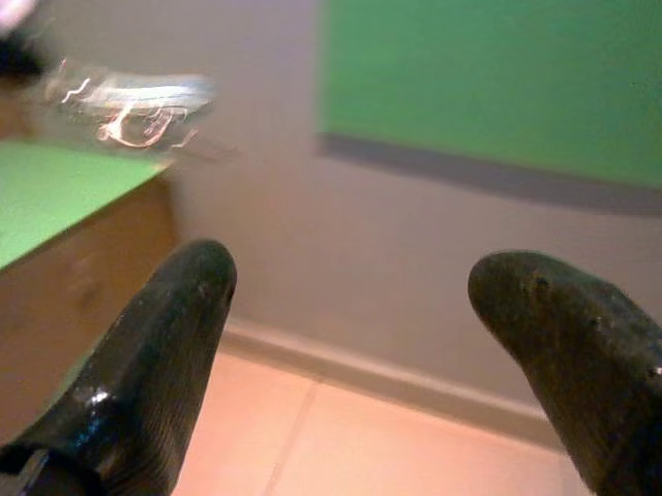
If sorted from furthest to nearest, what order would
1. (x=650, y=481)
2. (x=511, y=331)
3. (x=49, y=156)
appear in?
(x=49, y=156) → (x=511, y=331) → (x=650, y=481)

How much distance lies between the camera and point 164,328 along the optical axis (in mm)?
65

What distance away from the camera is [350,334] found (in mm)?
898

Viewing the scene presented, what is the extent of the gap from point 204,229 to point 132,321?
83.1 centimetres

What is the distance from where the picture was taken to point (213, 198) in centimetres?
81.4

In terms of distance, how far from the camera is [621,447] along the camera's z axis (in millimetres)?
63

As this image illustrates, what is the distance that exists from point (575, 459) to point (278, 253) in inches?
30.74

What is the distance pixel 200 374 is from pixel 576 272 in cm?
7.2

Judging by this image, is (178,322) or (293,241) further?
(293,241)

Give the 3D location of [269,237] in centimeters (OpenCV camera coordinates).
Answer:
(-12.3, -1.1, 82.6)

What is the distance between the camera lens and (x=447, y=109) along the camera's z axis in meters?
0.566

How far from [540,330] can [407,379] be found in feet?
2.840

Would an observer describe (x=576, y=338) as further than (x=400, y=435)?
No

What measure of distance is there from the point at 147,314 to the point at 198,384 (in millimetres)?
17

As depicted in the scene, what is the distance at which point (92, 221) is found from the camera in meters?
0.640

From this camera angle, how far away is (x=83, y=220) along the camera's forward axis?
2.044 ft

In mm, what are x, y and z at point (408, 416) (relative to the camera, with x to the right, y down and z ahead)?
(161, 365, 864)

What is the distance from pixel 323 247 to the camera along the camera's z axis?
79.9cm

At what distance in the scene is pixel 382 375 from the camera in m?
0.906

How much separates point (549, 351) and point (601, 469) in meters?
0.020

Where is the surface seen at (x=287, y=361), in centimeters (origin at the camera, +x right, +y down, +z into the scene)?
(-10.3, 27.8, 97.2)

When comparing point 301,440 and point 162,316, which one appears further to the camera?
point 301,440

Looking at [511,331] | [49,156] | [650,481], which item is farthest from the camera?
[49,156]
